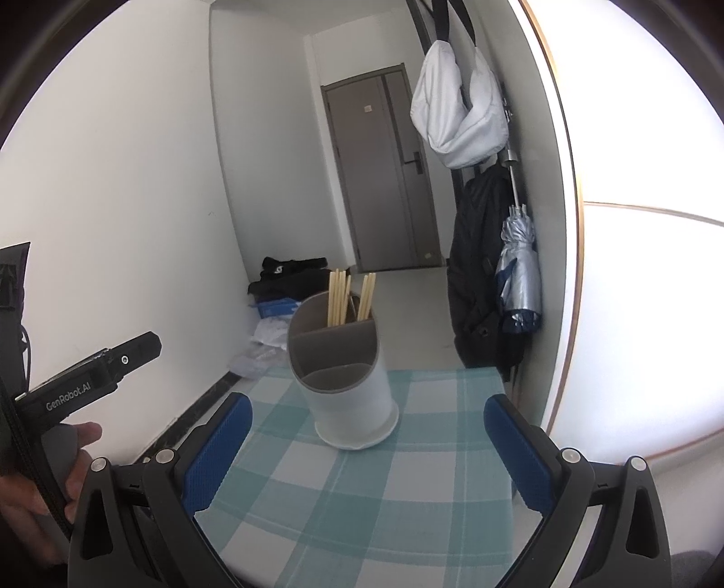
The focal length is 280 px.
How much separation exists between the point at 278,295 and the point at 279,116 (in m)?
1.438

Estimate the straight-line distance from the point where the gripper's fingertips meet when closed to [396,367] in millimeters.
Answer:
1091

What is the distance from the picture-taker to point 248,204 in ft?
4.683

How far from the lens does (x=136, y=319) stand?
2.627ft

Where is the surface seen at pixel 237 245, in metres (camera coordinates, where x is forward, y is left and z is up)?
(1.345, 0.709, 0.366)

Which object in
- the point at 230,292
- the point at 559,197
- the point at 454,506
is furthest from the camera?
the point at 230,292

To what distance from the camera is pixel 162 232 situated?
2.955ft

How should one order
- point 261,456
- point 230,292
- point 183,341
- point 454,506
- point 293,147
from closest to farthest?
point 454,506 → point 261,456 → point 183,341 → point 230,292 → point 293,147

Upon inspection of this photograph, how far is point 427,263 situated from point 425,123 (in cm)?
216.6

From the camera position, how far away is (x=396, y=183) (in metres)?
2.319

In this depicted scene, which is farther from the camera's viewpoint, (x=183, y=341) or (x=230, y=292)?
(x=230, y=292)

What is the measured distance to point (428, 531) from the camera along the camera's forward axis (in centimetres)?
20.0

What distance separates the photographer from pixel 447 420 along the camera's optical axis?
337mm

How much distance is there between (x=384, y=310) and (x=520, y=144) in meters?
1.476

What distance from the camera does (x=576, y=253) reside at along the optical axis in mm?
273

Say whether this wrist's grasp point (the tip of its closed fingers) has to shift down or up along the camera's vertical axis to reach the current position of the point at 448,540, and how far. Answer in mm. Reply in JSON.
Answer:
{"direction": "down", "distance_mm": 170}

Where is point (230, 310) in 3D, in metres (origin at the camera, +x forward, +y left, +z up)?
(1.295, 0.710, 0.021)

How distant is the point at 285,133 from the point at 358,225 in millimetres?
1160

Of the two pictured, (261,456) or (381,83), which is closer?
(261,456)

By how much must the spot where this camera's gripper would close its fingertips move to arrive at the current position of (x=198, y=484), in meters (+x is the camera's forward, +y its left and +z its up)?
(-0.069, 0.052, -0.014)

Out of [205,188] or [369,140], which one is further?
[369,140]

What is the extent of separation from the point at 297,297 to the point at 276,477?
115.7 cm

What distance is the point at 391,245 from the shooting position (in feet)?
8.562

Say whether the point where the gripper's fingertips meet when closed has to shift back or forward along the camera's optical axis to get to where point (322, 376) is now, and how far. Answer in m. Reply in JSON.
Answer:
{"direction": "forward", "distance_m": 0.173}

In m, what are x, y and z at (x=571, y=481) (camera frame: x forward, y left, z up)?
(0.050, -0.055, -0.045)

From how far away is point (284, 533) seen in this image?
0.702 ft

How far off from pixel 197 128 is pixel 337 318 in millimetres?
1406
